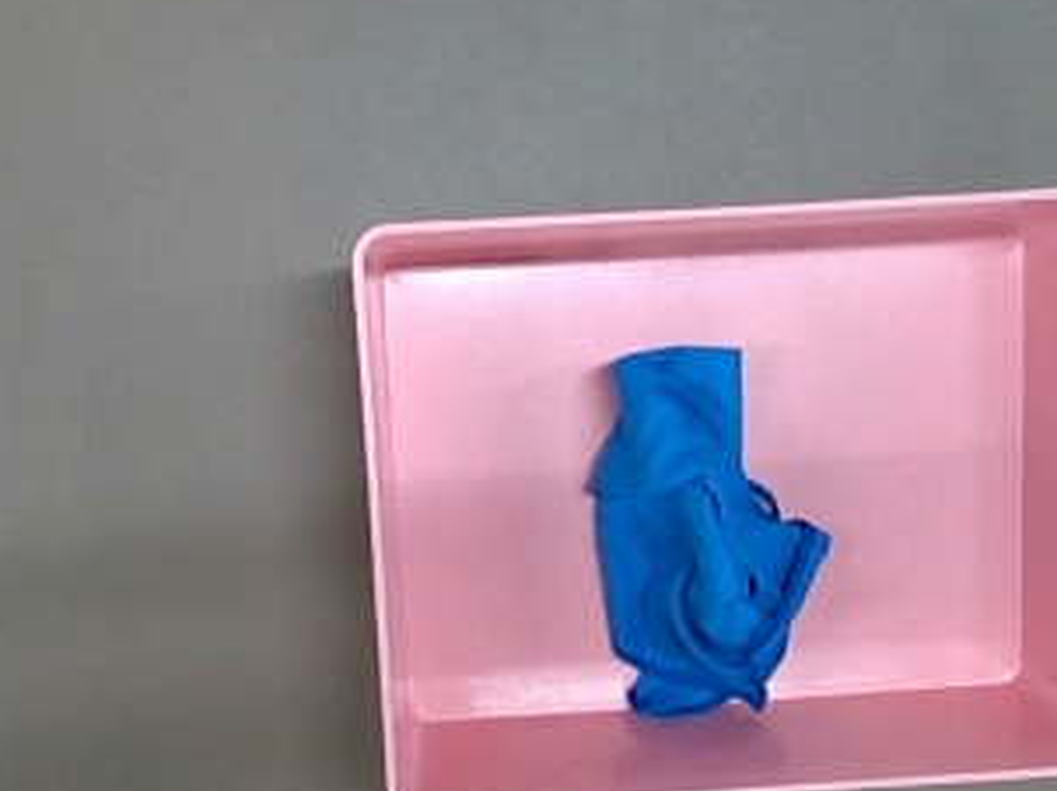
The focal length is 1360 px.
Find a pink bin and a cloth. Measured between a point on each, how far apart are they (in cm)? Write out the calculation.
Pink bin: pixel (953, 351), depth: about 62.2 cm
Cloth: pixel (705, 568), depth: about 57.1 cm
Offset across the image: about 15.9 cm
Depth offset = 62.2 - 57.1 = 5.1 cm
Distance = sqrt(offset across the image^2 + depth offset^2) = sqrt(15.9^2 + 5.1^2) = 16.7 cm
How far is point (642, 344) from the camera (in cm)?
62.0
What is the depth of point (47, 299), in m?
0.609
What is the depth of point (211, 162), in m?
0.601
